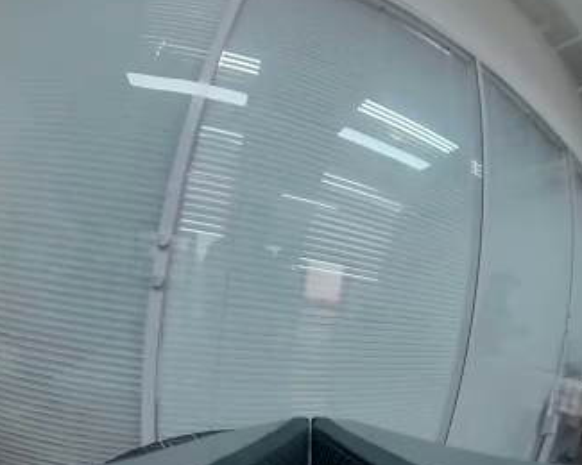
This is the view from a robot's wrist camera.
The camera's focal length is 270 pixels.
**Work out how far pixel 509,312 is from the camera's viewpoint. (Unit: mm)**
It's 967 mm away.

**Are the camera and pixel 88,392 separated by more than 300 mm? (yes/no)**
yes

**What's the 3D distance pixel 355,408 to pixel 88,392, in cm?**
About 77.8 cm.

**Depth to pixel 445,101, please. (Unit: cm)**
99.7 cm, roughly.

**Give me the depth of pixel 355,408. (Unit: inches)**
28.2 in or so.

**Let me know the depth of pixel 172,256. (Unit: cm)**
64.6 cm or so.

